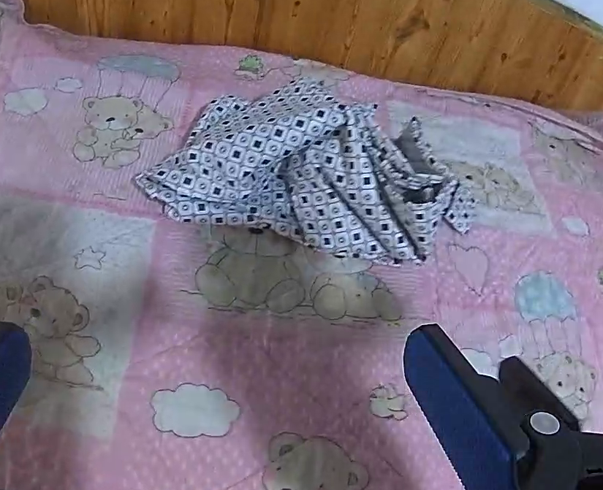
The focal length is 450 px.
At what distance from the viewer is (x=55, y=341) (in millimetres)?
313

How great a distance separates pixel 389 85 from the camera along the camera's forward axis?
643 millimetres

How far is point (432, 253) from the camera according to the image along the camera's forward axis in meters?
0.496

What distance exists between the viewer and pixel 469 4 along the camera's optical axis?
56.0cm

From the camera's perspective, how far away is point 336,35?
60.3 centimetres

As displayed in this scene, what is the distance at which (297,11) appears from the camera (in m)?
0.572

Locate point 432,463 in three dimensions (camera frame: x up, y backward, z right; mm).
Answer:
(-188, -345, 119)

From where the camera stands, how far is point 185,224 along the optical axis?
426 mm

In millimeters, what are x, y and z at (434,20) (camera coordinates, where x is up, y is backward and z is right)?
(318, -583, 208)

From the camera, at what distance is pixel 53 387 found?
0.290 metres

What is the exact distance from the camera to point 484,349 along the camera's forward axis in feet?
1.424
